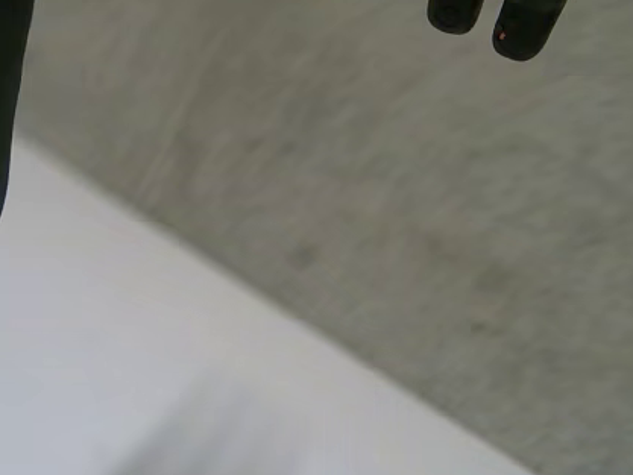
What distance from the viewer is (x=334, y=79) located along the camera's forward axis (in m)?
0.636

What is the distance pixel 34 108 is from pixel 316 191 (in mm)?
378

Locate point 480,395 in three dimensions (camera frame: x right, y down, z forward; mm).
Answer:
(178, 171, 681)

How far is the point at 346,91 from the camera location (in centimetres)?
63.6

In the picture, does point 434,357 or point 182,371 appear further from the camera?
point 434,357

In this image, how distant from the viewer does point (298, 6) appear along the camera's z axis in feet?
2.052

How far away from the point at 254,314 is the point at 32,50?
430 millimetres

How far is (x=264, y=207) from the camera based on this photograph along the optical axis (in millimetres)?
685

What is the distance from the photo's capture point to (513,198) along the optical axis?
2.055 feet

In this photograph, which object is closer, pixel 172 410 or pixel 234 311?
pixel 172 410

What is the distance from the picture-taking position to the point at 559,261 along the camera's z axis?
0.631 metres

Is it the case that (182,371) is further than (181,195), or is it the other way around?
(181,195)

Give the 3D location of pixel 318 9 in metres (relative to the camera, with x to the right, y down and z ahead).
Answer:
(0.002, -0.242, 0.622)

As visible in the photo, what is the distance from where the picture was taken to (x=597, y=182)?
0.606 meters

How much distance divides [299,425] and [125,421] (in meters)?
0.161

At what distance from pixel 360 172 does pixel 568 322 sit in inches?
10.40

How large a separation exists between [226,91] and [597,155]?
1.279ft

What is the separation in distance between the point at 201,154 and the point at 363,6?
0.245 metres

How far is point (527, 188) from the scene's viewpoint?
0.621 m

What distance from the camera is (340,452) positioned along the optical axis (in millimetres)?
522

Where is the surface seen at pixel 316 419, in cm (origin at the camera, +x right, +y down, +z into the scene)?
(-0.1, 16.0, 54.3)
